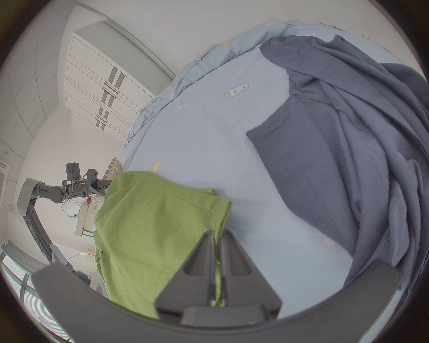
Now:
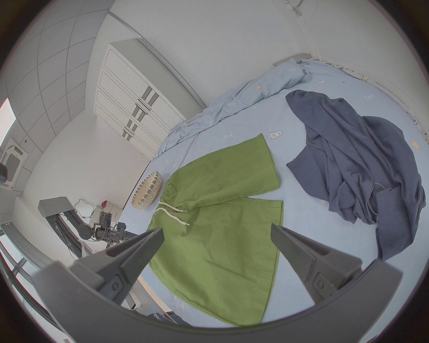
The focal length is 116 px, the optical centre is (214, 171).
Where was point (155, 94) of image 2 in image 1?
[121, 74]
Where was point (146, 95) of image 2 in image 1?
[112, 77]
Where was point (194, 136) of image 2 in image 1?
[156, 114]
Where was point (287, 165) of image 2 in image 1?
[248, 134]
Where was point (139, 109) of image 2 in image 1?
[108, 94]
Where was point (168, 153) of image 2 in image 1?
[134, 138]
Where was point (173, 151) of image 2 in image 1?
[138, 135]
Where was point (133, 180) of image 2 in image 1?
hidden
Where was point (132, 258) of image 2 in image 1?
on the gripper
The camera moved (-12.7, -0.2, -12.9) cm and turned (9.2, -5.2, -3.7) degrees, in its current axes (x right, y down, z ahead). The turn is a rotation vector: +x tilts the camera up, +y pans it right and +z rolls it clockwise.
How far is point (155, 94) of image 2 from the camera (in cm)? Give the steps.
Match in image 1: (121, 74)
Lens distortion: too large to triangulate
Depth ≈ 115.4 cm
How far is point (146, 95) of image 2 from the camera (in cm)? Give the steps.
Match in image 1: (112, 77)
Lens distortion: too large to triangulate
Depth ≈ 117.5 cm
